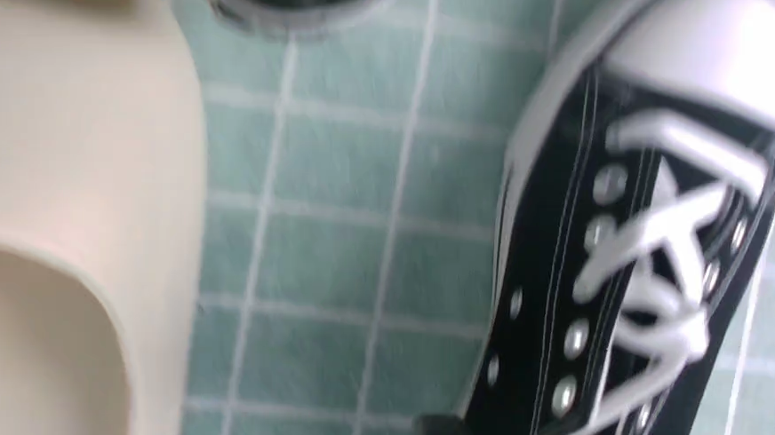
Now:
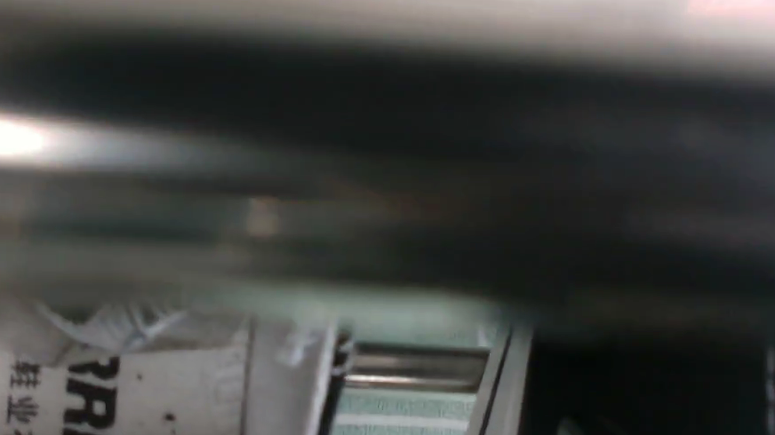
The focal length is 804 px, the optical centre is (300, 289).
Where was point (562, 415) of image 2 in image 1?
on the gripper
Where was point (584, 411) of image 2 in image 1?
on the gripper
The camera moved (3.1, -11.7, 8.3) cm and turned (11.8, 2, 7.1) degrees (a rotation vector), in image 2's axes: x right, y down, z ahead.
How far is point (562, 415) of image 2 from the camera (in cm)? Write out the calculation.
In image 1: it moves with the camera, so can't triangulate
Depth ≈ 11.3 cm
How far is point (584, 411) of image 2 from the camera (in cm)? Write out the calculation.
In image 1: it moves with the camera, so can't triangulate
Depth ≈ 11.0 cm
